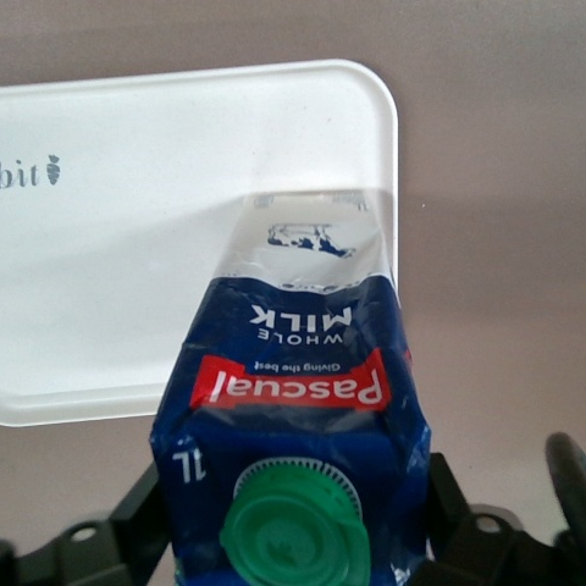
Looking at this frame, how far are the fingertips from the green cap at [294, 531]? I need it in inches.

It's 2.0 in.

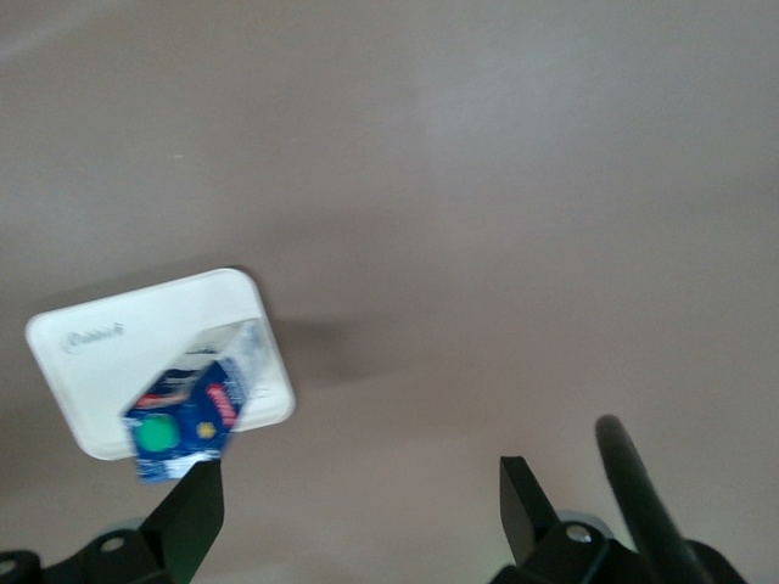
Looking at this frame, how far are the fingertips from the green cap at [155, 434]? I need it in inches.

It's 12.6 in.

